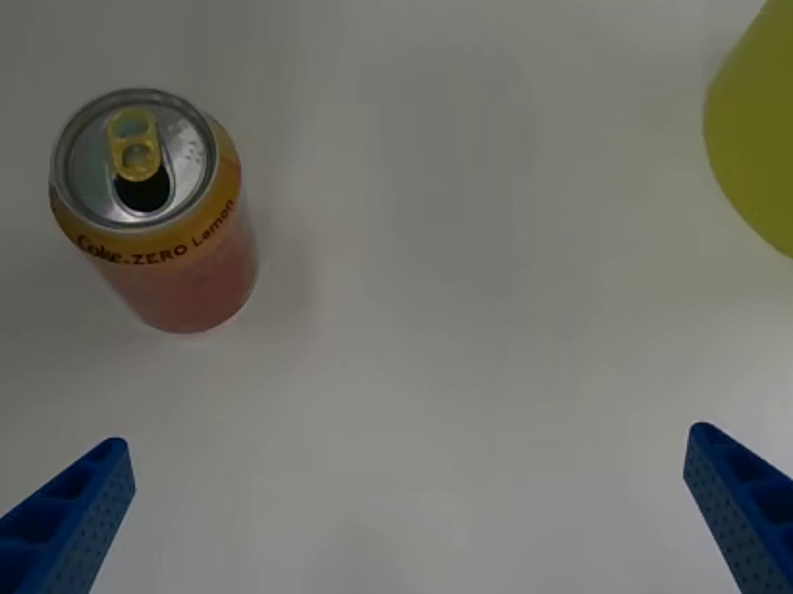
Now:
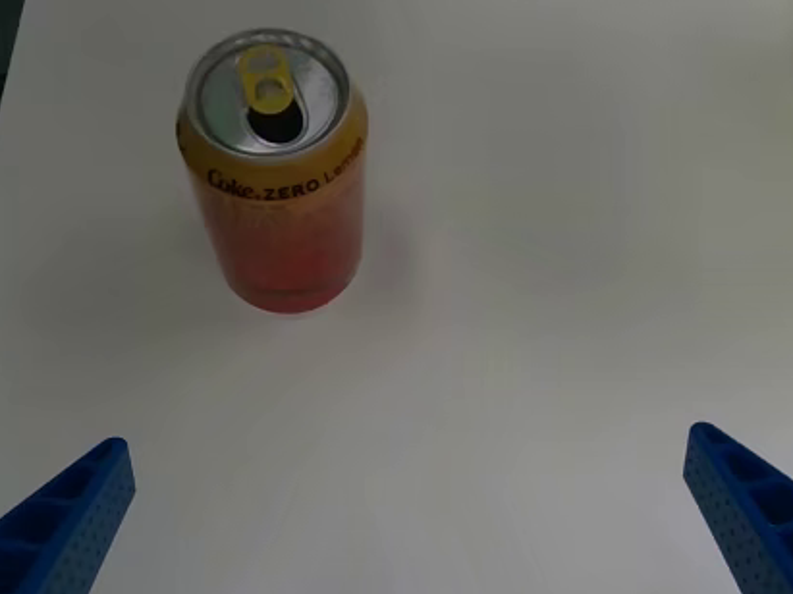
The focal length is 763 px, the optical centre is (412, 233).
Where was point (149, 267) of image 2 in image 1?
[50, 288]
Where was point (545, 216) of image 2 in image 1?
[444, 232]
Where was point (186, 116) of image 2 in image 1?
[53, 186]
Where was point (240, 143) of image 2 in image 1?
[108, 212]
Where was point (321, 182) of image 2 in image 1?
[189, 246]
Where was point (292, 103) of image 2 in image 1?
[160, 168]
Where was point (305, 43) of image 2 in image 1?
[174, 101]
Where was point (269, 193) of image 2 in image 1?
[137, 259]
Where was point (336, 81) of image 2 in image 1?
[204, 143]
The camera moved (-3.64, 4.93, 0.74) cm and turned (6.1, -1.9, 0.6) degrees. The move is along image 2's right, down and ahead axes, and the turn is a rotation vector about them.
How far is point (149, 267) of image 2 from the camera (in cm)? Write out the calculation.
Match in image 1: (50, 288)
Lens distortion: small
Corrected for the turn = (50, 288) rotated by (-6.1, 1.9, -0.6) degrees = (77, 373)
Disparity in y = 373 - 267 = 106 px
Pixels from centre = 373 - 233 = 140 px
Depth = (focal length * move down - pixels from centre * move ahead) / disparity = (763 * 4.93 - 140 * 0.74) / 106 = (3761.59 - 103.6) / 106 = 3657.99 / 106 = 34.5 cm
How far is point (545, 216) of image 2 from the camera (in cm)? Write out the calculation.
Match in image 1: (444, 232)
Lens distortion: small
Corrected for the turn = (444, 232) rotated by (-6.1, 1.9, -0.6) degrees = (470, 313)
Disparity in y = 313 - 216 = 97 px
Pixels from centre = 313 - 233 = 80 px
Depth = (focal length * move down - pixels from centre * move ahead) / disparity = (763 * 4.93 - 80 * 0.74) / 97 = (3761.59 - 59.2) / 97 = 3702.39 / 97 = 38.2 cm
